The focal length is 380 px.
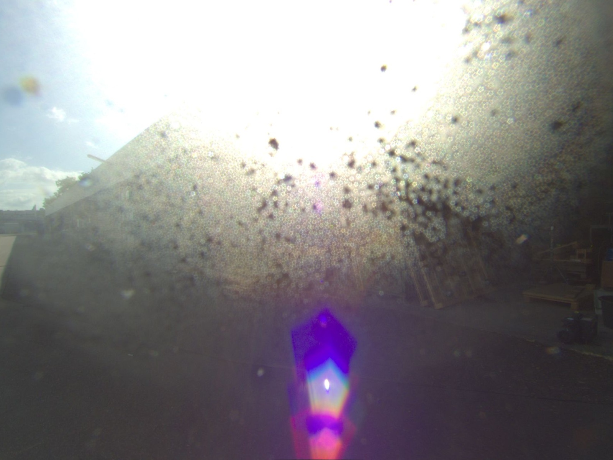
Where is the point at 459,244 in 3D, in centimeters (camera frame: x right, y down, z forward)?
(287, 26, 696)

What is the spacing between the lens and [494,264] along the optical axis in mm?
7469

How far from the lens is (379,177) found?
9466mm

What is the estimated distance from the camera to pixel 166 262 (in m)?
14.5

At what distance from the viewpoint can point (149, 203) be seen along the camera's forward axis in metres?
21.9

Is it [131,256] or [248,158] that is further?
[248,158]

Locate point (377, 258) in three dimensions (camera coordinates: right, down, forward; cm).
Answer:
(144, 56, 763)

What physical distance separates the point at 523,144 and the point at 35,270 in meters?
17.1

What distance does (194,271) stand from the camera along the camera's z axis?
9571mm

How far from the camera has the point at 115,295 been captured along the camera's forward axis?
7787 millimetres

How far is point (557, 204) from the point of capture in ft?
53.9

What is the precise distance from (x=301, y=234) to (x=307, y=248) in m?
0.62

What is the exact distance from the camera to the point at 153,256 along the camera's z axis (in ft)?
54.7

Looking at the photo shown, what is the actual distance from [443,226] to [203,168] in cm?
2179

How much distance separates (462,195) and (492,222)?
1220mm

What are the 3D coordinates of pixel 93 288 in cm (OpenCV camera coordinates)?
(-489, 130, 875)

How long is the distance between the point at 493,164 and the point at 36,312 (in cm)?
1926

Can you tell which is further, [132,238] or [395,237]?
[132,238]

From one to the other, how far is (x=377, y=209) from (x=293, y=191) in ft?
20.3

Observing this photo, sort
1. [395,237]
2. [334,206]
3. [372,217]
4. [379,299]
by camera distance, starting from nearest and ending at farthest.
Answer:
[379,299] → [395,237] → [372,217] → [334,206]

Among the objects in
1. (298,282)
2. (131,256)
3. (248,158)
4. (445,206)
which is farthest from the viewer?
(248,158)

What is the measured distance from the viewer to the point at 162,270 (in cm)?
1232

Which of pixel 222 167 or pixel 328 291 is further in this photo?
pixel 222 167
